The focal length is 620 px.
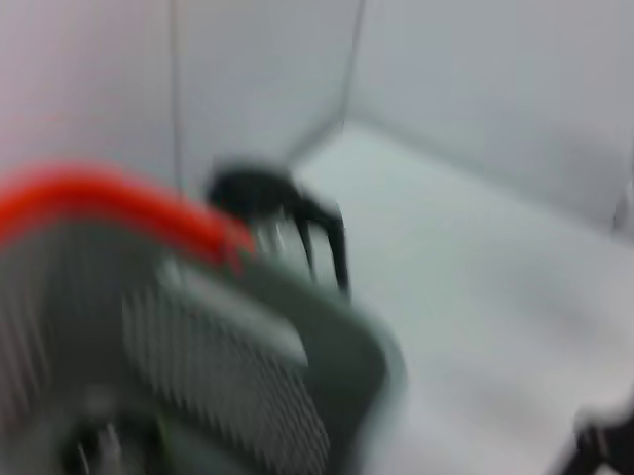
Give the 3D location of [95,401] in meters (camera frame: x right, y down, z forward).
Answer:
(-0.169, 0.126, 0.480)

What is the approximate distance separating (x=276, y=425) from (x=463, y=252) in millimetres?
349

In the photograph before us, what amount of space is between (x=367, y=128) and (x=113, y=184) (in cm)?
53.5

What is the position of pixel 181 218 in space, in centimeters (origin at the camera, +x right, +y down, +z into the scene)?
(-8.1, -1.2, 37.5)

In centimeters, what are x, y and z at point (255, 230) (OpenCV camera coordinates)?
(-5.0, -0.6, 50.9)

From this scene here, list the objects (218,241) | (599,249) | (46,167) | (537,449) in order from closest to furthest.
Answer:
(218,241), (46,167), (537,449), (599,249)

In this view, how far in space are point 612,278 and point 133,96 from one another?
0.532 metres

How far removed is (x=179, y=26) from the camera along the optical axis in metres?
0.496

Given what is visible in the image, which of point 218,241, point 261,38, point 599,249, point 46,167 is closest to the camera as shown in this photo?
point 218,241

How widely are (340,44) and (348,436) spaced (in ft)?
1.793

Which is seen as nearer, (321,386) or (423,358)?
(321,386)

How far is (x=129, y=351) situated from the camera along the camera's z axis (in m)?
0.459

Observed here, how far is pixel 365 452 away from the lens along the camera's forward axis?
10.69 inches

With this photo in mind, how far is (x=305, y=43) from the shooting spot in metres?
0.696

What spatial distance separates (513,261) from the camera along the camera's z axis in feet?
2.270

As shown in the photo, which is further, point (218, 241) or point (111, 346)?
point (111, 346)

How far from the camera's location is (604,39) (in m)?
0.686

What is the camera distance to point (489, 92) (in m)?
0.775

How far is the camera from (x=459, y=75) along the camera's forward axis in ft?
2.569

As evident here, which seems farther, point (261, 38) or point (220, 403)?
point (261, 38)

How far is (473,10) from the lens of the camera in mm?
738

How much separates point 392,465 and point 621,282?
366 millimetres

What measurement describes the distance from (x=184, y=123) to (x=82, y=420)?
257 mm
